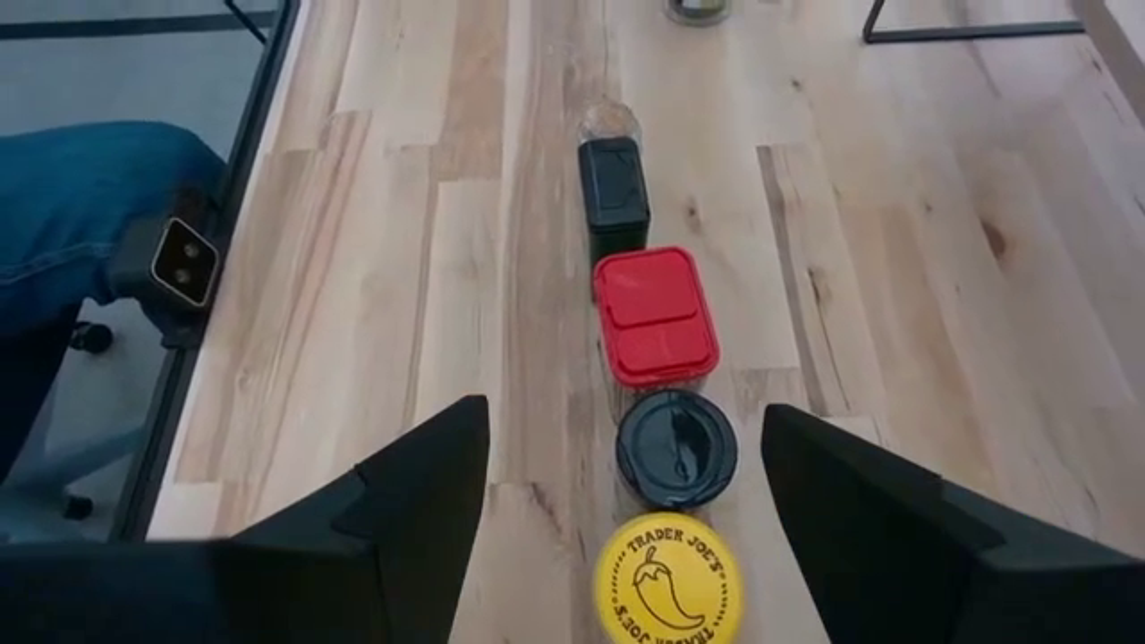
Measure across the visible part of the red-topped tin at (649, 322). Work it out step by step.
Real span: about 4.8 cm
Edges: (602, 330), (708, 313)
Span in the image = sqrt((708 - 602)^2 + (330 - 313)^2) = 107 px
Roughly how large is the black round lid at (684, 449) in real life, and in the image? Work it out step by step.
Real span: about 4.3 cm
Edges: (616, 449), (736, 449)
Span in the image = 736 - 616 = 120 px
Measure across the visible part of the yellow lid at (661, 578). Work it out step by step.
Real span: about 4.7 cm
Edges: (596, 578), (739, 578)
Span in the image = 739 - 596 = 143 px
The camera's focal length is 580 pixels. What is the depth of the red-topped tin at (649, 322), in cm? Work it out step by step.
Depth = focal length * real span / span in the image = 580 * 4.8 / 107 = 26.0 cm
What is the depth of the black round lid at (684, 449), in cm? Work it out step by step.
Depth = focal length * real span / span in the image = 580 * 4.3 / 120 = 20.8 cm
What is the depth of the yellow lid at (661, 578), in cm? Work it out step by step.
Depth = focal length * real span / span in the image = 580 * 4.7 / 143 = 19.1 cm
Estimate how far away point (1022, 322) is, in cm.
33.6
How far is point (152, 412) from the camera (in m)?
0.342
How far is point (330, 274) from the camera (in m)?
0.377
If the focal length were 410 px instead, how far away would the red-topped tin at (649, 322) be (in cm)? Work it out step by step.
Depth = focal length * real span / span in the image = 410 * 4.8 / 107 = 18.4 cm
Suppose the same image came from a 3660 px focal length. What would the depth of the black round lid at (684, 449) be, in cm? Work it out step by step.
Depth = focal length * real span / span in the image = 3660 * 4.3 / 120 = 131.2 cm
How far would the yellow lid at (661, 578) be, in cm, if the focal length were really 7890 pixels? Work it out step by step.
Depth = focal length * real span / span in the image = 7890 * 4.7 / 143 = 259.3 cm
